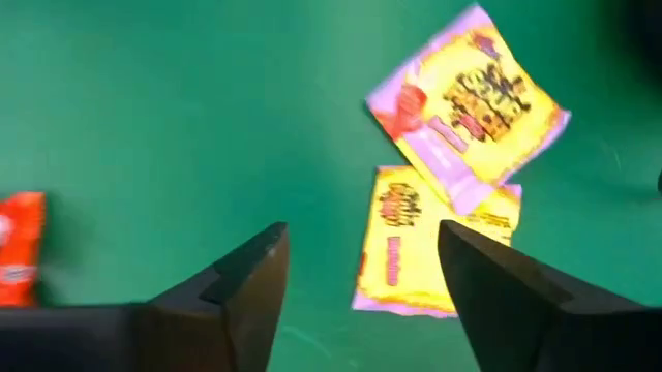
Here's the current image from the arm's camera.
**Suppose the frame were flipped horizontally; would the yellow candy packet at x=470, y=119 then be leftward of the red KitKat packet at x=22, y=208?**
yes

**After rotating the image 360 degrees, is the red KitKat packet at x=22, y=208 on the right or left of the yellow candy packet at x=470, y=119?**
left

**In pixel coordinates where y counts downward from the top row, which of the yellow candy packet at x=470, y=119 or the red KitKat packet at x=22, y=208 has the smaller y value?**
the yellow candy packet

